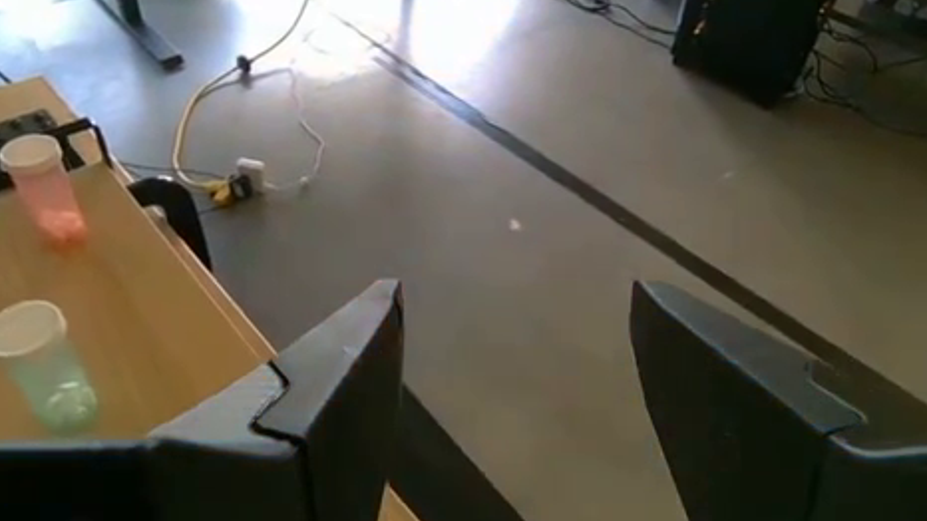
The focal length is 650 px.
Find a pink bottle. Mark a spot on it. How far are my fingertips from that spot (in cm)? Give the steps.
Where the fingertips would meet: at (528, 302), depth ≈ 10.9 cm
Pink bottle: at (30, 160), depth ≈ 32.2 cm
Forward = object depth − fingertip depth = 32.2 − 10.9 = 21.3 cm
Right of the fingertips ≈ -23.0 cm
Down from the fingertips ≈ -3.5 cm
Total distance = √(forward² + right² + down²) = √(21.3² + (-23.0)² + (-3.5)²) = 31.5 cm
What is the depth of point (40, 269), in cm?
34.5
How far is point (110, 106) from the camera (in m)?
2.102
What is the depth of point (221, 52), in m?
2.422
